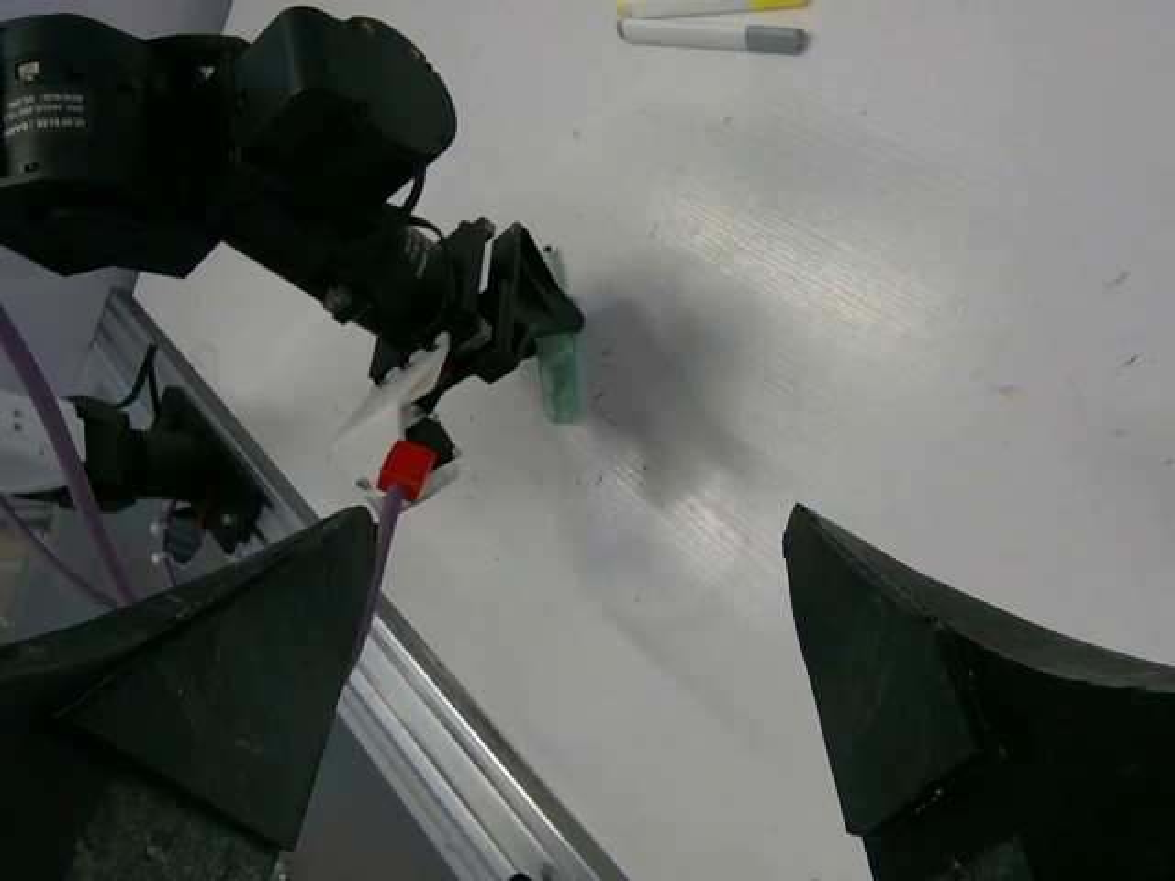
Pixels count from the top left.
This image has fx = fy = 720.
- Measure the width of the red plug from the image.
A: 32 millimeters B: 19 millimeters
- B
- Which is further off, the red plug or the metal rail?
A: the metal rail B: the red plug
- A
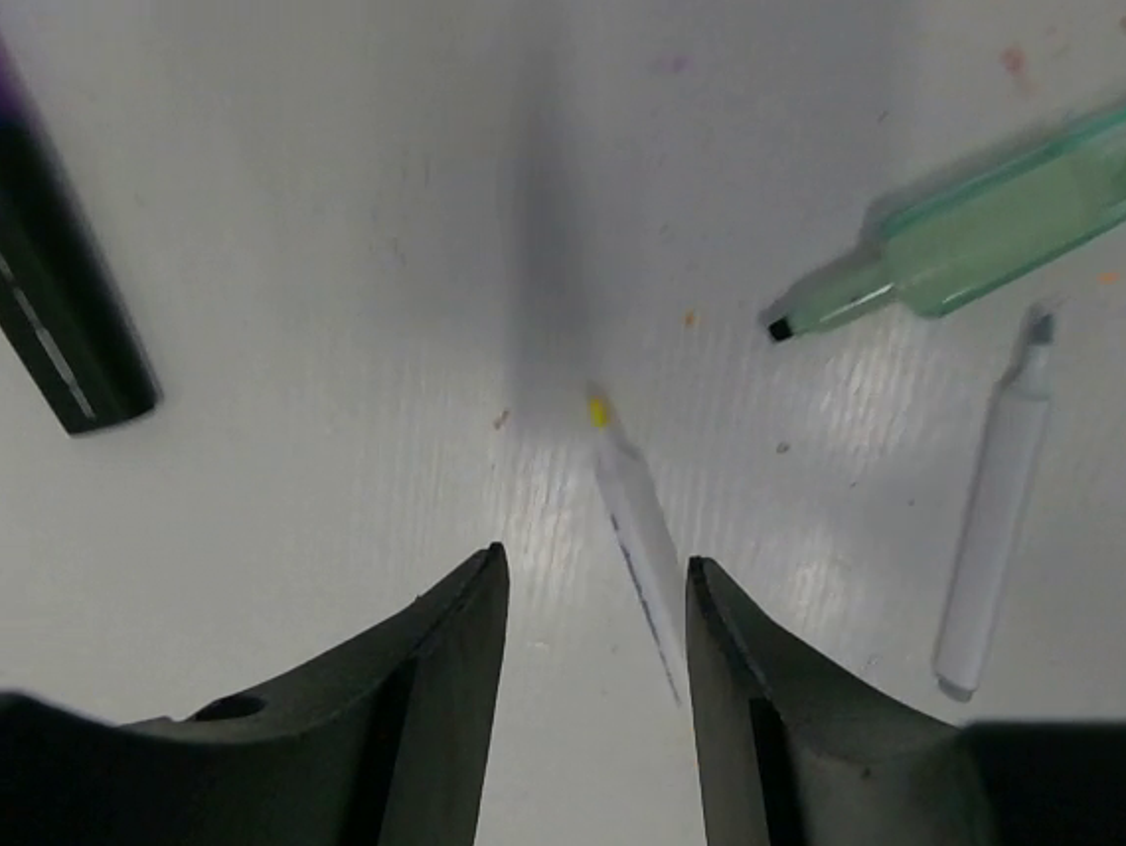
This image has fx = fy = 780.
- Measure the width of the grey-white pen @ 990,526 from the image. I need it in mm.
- 15 millimeters
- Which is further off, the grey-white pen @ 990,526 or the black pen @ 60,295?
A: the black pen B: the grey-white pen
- B
